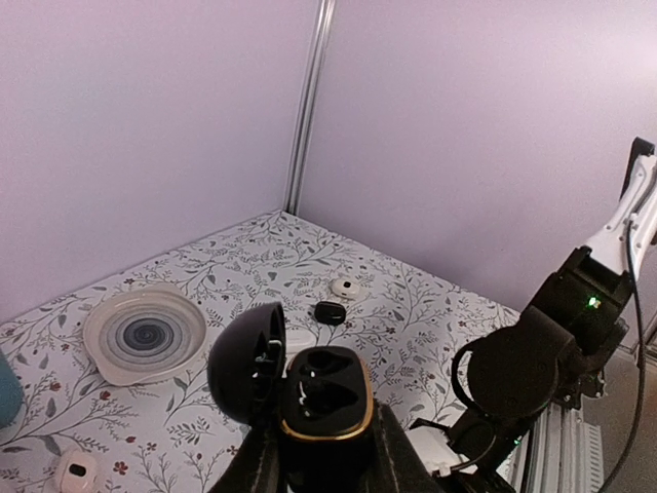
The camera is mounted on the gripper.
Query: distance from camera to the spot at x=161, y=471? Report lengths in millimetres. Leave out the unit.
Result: 288
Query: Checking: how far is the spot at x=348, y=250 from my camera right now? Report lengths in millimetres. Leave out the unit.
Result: 831
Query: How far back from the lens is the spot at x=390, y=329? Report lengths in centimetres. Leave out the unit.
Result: 59.0
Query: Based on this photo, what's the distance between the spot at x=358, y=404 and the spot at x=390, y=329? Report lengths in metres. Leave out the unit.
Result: 0.537
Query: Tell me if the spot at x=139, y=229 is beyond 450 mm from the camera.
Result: yes
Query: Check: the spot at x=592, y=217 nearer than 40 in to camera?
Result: yes
